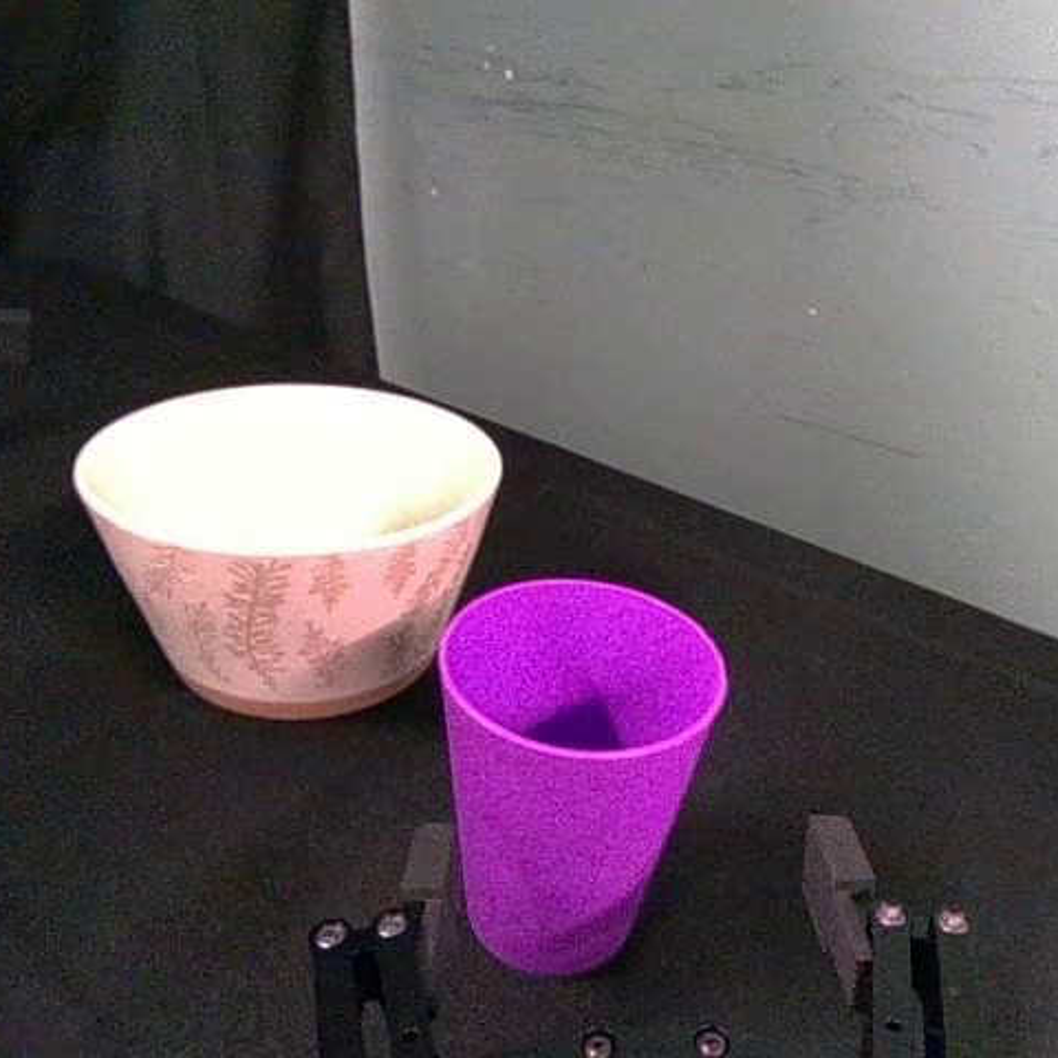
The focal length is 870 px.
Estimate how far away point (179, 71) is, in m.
0.792
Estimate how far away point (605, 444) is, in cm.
86.3
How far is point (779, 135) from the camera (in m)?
0.665
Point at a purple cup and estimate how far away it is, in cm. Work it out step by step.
Pixel: (585, 688)
Opposite edges: (573, 581), (614, 956)
Apparent span = √((614 − 573)² + (956 − 581)²) = 377 px
True span ≈ 9.7 cm
Depth = focal length × true span / apparent span = 870 × 9.7 / 377 = 22.4 cm
